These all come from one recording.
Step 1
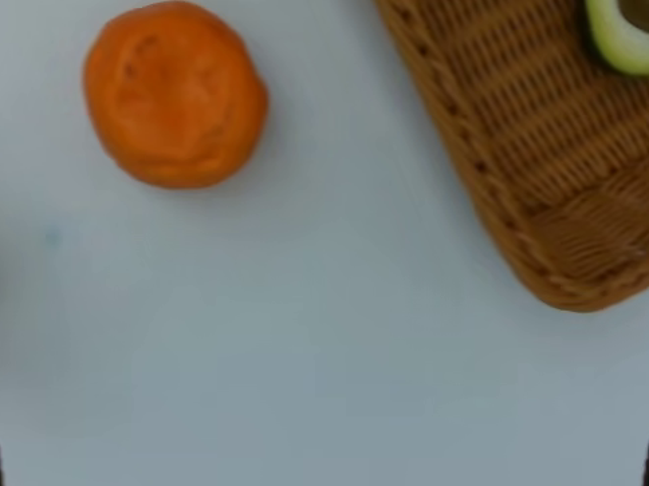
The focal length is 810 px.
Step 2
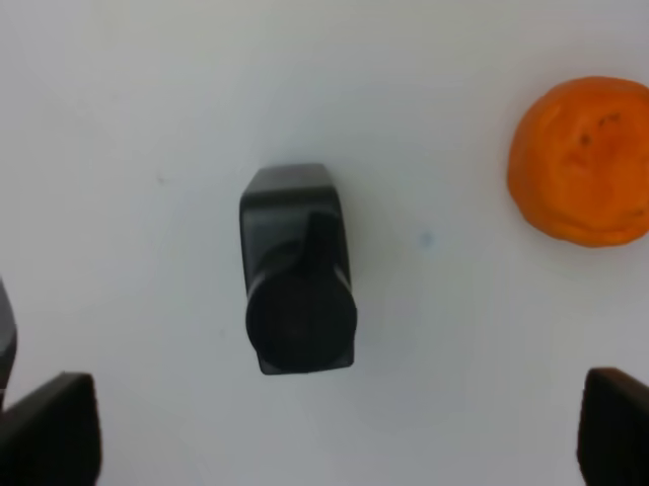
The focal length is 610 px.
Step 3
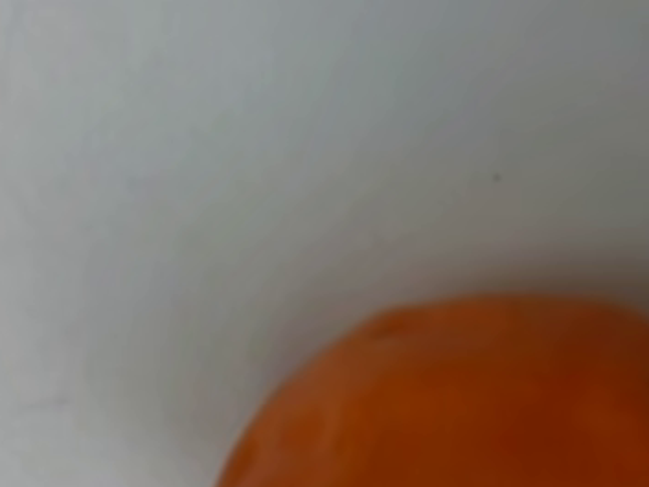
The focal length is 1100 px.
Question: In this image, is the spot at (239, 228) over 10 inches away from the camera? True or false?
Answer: False.

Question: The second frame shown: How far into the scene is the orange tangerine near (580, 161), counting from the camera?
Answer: About 9.8 inches.

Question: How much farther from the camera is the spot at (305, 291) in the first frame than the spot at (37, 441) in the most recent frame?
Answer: 9.0 inches.

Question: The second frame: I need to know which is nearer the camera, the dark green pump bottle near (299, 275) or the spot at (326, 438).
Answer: The dark green pump bottle near (299, 275).

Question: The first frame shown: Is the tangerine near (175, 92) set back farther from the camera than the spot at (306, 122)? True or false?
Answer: False.

